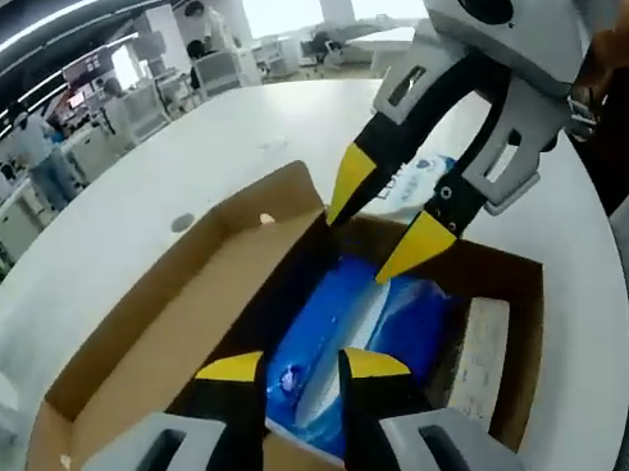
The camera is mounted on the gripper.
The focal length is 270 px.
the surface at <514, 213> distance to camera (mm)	263
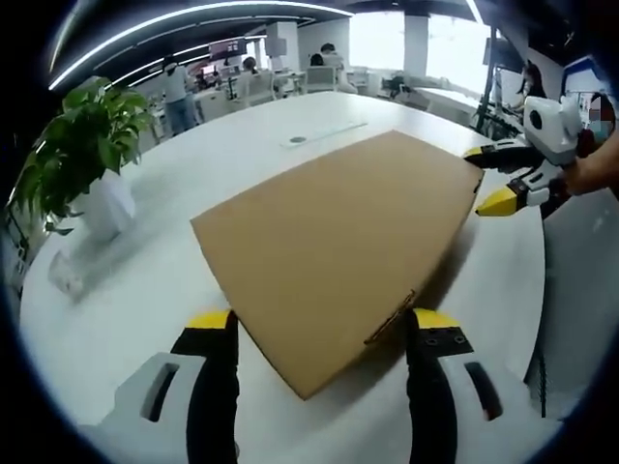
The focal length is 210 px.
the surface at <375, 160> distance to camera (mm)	203
